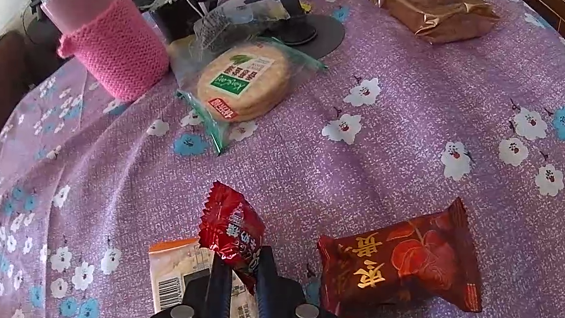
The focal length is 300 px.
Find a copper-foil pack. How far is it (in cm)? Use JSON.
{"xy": [434, 9], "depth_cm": 15.9}
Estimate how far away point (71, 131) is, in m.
0.334
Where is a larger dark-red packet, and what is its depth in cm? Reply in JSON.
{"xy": [403, 265], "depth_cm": 9.4}
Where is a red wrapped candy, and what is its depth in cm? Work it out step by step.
Pixel: (233, 232)
Endpoints: (217, 255), (257, 212)
Apparent span = sqrt((257 - 217)^2 + (255 - 212)^2) = 59 px
Actual span ≈ 2.2 cm
Depth = focal length * actual span / apparent span = 300 * 2.2 / 59 = 11.2 cm
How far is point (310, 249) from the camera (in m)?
0.143
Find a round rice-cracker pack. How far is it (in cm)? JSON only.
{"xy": [244, 81], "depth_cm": 21.4}
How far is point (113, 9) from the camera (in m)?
0.224
